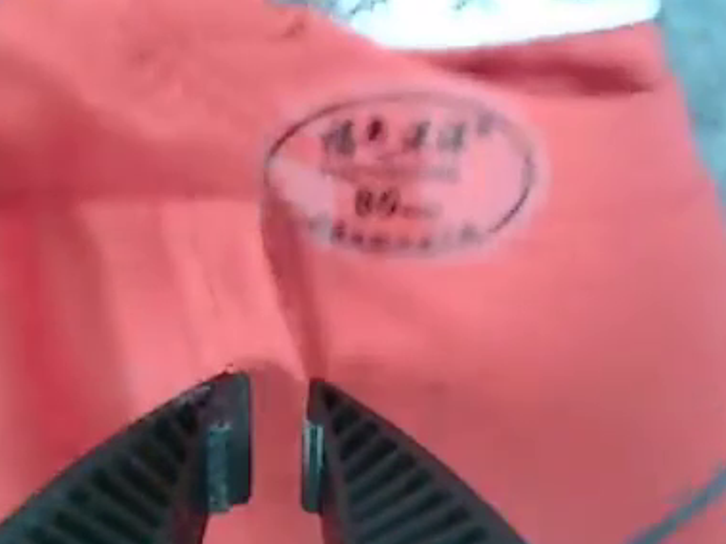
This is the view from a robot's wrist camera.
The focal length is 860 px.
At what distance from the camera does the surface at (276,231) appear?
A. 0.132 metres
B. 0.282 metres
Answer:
A
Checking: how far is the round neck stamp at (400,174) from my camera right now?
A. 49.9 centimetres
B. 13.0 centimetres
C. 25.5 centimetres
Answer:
B
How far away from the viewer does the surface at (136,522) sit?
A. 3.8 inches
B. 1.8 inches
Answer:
A
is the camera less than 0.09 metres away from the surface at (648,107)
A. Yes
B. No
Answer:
B
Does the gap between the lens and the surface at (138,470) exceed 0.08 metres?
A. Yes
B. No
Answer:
A
